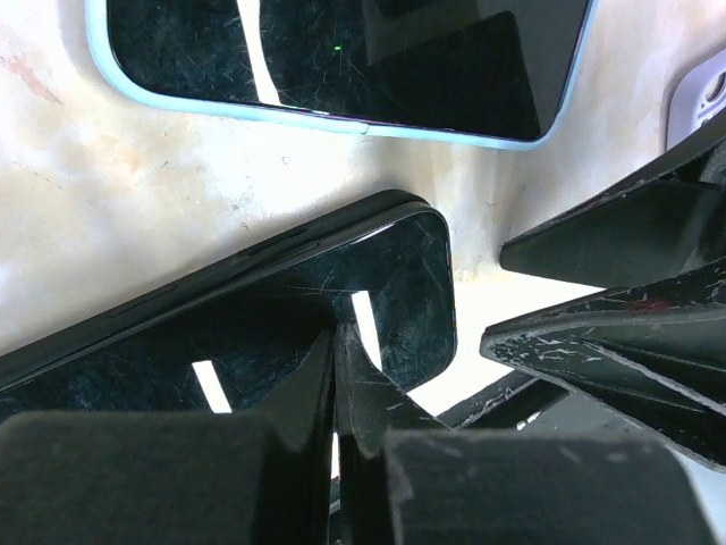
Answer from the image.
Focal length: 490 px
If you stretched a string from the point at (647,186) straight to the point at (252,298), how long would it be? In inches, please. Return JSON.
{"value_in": 5.1}
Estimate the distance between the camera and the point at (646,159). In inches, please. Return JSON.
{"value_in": 9.3}
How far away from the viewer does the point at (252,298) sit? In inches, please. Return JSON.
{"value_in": 5.2}
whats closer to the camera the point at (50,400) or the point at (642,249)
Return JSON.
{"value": "point at (50,400)"}
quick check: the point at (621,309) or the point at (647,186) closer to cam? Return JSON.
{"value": "point at (621,309)"}
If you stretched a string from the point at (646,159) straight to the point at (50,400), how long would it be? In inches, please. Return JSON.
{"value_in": 10.1}
